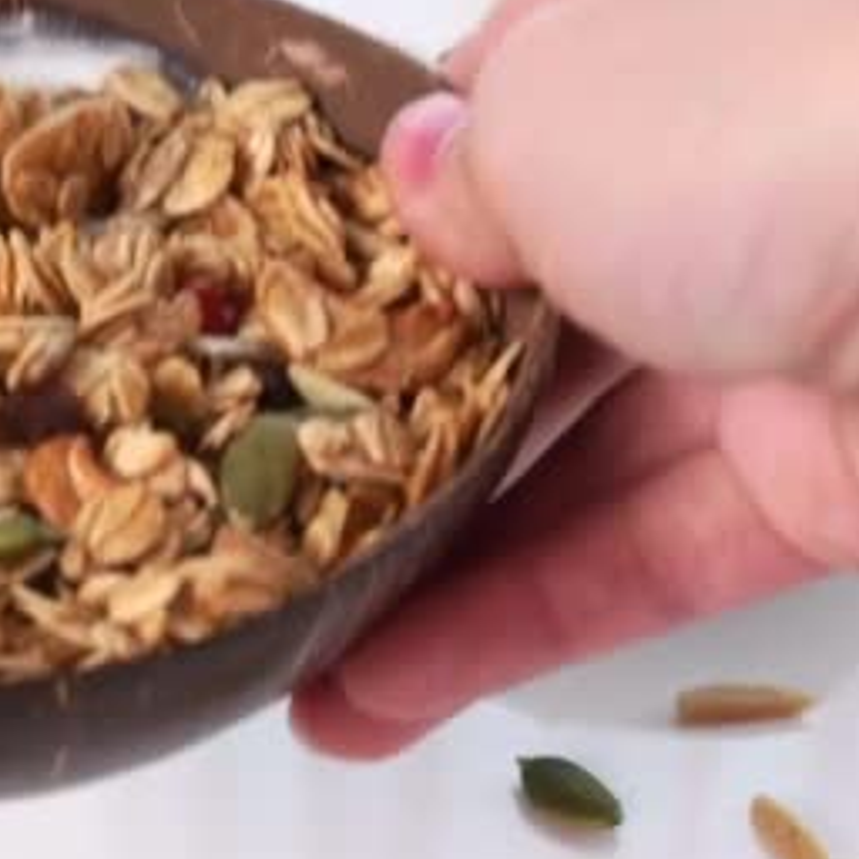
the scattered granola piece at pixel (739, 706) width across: 0.004 meters
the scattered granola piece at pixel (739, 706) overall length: 0.016 meters
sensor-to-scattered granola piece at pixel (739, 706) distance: 0.516 meters
